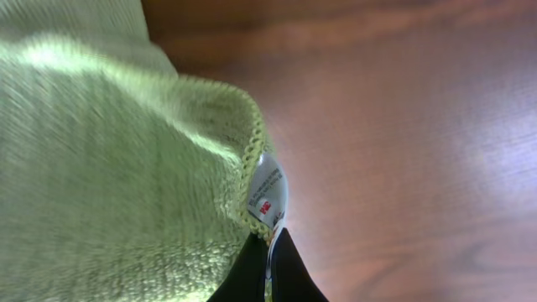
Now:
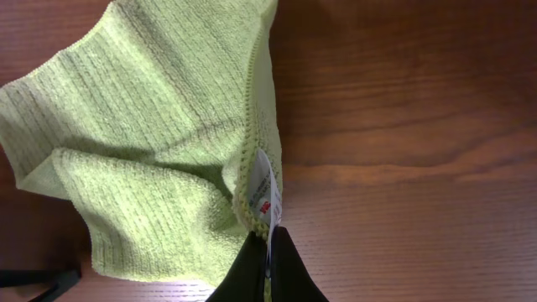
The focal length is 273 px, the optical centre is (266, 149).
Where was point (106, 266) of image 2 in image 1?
out of view
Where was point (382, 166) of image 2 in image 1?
[353, 17]
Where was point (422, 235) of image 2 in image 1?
[404, 109]
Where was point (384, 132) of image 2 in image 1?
out of view
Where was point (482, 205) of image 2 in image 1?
[479, 58]
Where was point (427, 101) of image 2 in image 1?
out of view
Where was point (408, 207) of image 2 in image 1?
[388, 74]
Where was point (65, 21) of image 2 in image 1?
out of view
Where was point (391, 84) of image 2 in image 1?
out of view
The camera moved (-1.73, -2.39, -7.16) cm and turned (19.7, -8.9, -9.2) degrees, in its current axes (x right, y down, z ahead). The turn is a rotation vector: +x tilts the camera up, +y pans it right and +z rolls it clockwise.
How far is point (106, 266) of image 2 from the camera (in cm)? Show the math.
Same point in image 1: out of view, so can't triangulate
Depth by eye ≈ 23.7 cm
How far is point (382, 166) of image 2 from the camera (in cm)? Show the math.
Same point in image 1: (353, 17)
Lens distortion: small
Without the rotation = (353, 17) rotated by (-19.7, 8.9, 9.2) degrees = (405, 133)
Parallax in y = 133 - 166 = -33 px
Pixels from centre = 133 - 149 = -16 px
Depth = (focal length × move down - pixels from centre × move ahead) / parallax = (273 × (-2.39) - (-16) × (-7.16)) / (-33) = (-652.47 - 114.56) / (-33) = -767.03 / (-33) = 23.2 cm
